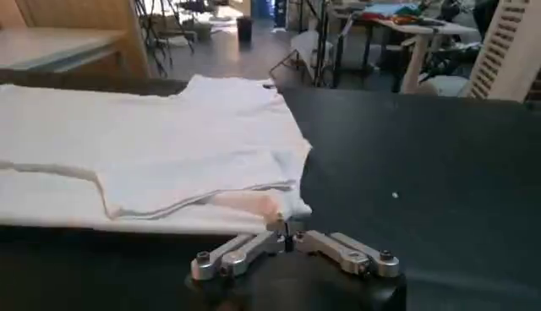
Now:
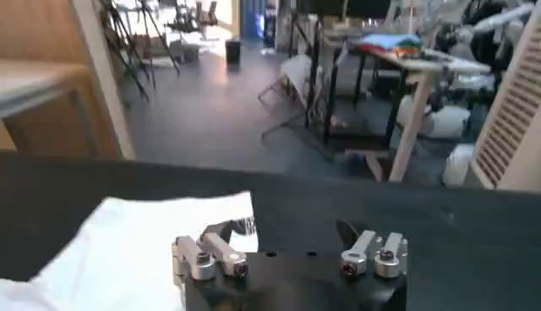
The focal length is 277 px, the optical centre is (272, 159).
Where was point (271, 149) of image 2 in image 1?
hidden
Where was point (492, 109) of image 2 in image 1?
[474, 66]
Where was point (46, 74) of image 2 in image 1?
[97, 37]
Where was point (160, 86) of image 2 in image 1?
[175, 63]
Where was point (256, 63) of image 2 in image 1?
[267, 41]
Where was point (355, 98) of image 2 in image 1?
[362, 73]
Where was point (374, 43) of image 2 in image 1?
[376, 12]
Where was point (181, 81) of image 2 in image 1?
[195, 58]
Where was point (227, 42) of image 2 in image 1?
[239, 19]
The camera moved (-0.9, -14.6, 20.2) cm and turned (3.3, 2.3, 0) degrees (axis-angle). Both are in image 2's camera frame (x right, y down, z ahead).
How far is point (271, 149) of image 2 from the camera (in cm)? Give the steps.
Match in image 1: hidden, so can't triangulate
Estimated depth ≈ 219.2 cm
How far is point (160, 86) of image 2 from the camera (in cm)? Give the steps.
Match in image 1: (175, 63)
Lens distortion: small
Corrected for the turn = (175, 63) rotated by (-3.3, -2.3, 0) degrees = (164, 79)
Shift in y = 79 - 86 = -7 px, too small to triangulate
Estimated depth ≈ 358.3 cm
